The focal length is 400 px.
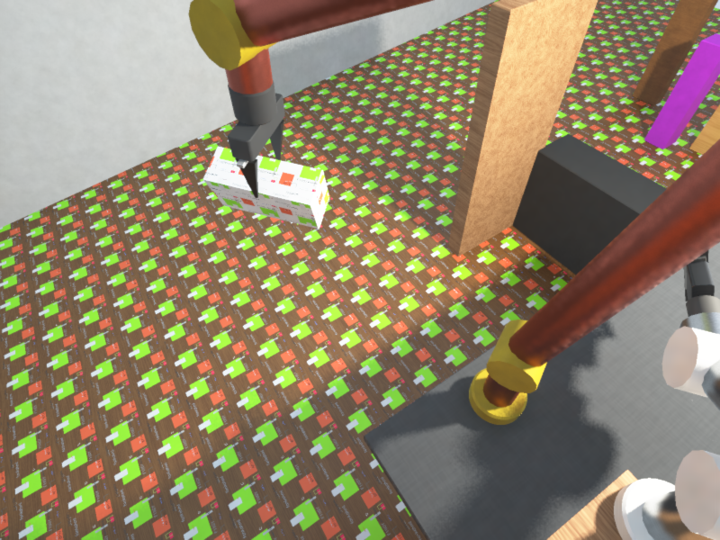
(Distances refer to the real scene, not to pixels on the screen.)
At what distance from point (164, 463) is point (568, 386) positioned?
4.543 feet

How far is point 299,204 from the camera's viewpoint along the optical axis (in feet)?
1.993

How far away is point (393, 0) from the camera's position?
319mm

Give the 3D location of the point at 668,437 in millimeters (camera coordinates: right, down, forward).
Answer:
(518, 282, 675)

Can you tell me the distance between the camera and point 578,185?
1.620 m

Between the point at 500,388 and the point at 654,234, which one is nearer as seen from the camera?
the point at 654,234

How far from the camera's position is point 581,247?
174.7 cm

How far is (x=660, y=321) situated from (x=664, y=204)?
630 mm

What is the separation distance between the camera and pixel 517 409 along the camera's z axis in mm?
682

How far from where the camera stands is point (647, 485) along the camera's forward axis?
60.3cm

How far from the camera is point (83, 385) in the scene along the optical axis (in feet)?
5.411

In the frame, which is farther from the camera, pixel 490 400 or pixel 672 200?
pixel 490 400

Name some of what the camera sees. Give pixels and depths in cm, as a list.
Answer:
- box [275,189]: 60.8 cm

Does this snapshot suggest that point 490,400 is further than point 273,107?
Yes

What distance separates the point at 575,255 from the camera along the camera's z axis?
1.798 meters

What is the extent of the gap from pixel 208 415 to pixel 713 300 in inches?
60.92

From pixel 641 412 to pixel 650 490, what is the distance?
0.468ft

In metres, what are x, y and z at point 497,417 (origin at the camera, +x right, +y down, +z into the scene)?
(0.232, 0.249, 0.678)
